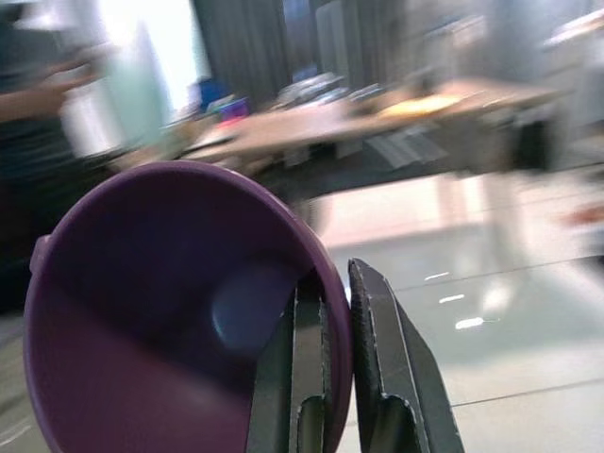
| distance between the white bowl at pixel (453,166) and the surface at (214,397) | white bowl not visible |
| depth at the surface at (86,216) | 0.10 meters |
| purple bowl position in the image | (160,321) |
